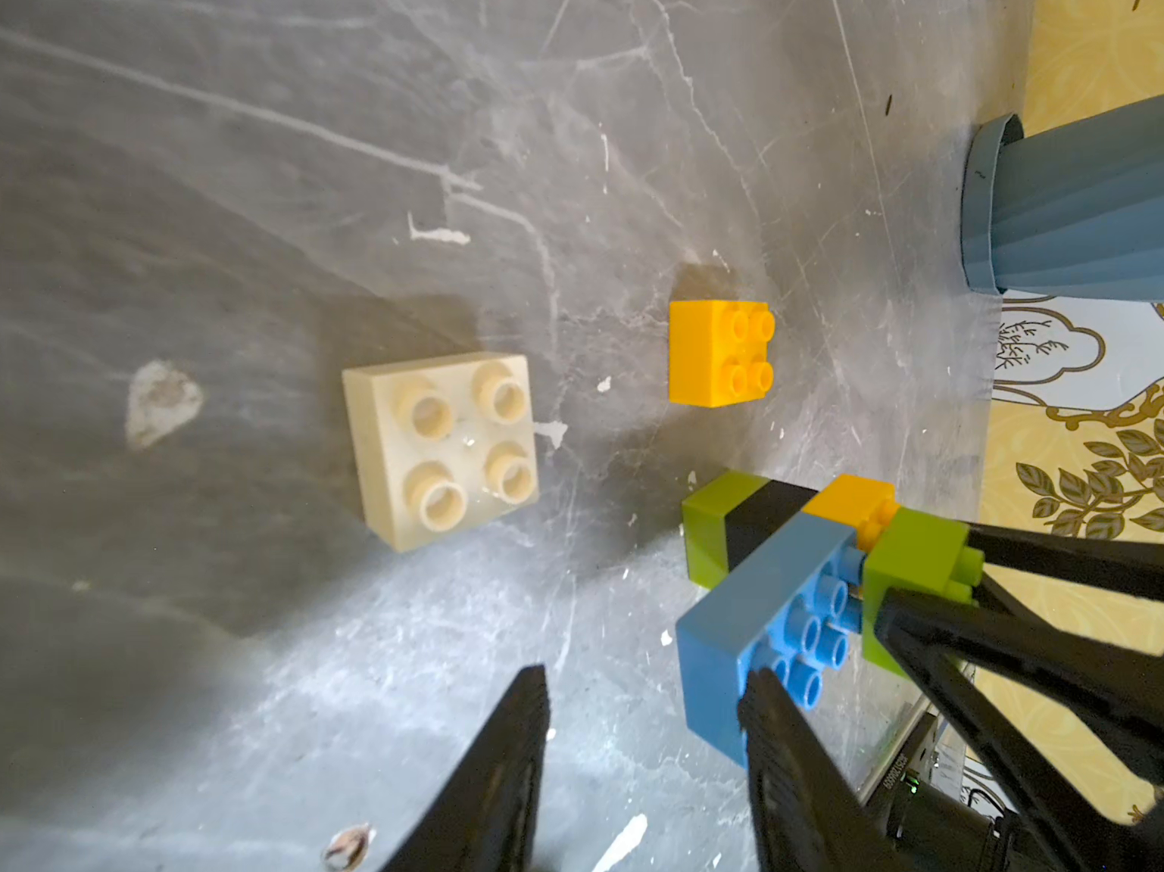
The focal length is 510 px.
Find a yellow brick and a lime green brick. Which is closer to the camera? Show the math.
Yellow brick: pixel (722, 374), depth ≈ 15.9 cm
Lime green brick: pixel (728, 490), depth ≈ 18.7 cm
Depths: 15.9 < 18.7
Closer to the camera: yellow brick
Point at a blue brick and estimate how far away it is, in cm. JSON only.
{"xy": [778, 617], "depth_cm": 12.4}
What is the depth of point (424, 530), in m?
0.097
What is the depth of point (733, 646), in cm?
11.5
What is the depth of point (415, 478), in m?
0.094
